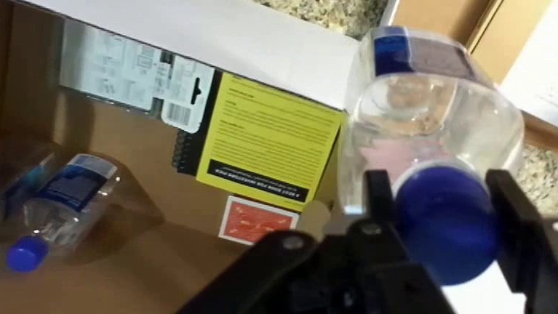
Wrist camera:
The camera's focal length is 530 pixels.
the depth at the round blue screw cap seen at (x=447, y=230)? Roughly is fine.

14 centimetres

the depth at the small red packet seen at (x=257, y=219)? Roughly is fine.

69 centimetres

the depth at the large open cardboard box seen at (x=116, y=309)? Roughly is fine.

57 centimetres

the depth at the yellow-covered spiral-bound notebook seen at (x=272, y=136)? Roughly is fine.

61 centimetres

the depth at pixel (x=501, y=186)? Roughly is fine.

15 centimetres

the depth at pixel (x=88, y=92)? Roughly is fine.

64 centimetres

